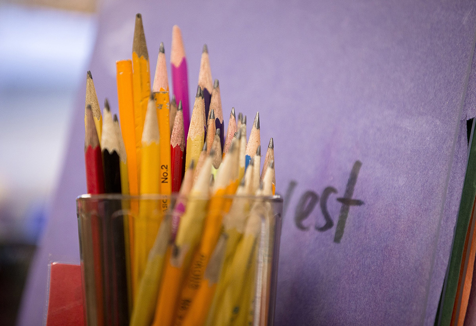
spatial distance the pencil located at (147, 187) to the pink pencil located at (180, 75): 7 centimeters
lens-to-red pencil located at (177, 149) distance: 19 centimeters
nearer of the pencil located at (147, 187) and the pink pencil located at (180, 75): the pencil
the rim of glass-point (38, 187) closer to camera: the rim of glass
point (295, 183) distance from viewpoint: 24 centimeters
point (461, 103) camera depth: 22 centimeters
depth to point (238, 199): 15 centimeters
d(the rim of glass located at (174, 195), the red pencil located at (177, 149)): 4 centimeters
